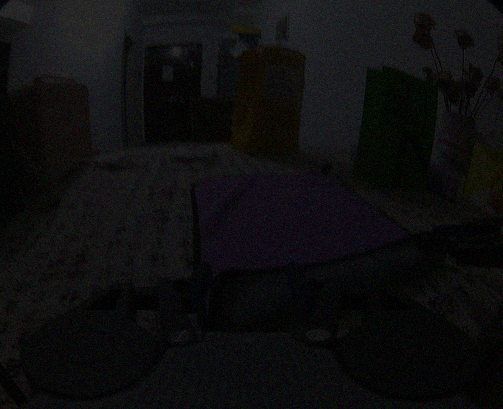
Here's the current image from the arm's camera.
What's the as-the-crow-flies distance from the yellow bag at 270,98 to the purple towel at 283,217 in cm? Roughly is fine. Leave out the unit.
39
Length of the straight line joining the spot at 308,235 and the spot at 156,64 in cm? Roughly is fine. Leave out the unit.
497
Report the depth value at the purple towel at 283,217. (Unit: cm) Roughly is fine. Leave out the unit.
31
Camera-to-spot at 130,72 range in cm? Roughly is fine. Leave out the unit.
324
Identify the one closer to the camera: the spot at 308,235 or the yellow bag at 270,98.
spot at 308,235
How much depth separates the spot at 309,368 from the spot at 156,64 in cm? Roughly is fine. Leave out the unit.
374
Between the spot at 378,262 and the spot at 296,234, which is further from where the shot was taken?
spot at 296,234
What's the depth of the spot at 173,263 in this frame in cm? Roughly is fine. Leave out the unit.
22
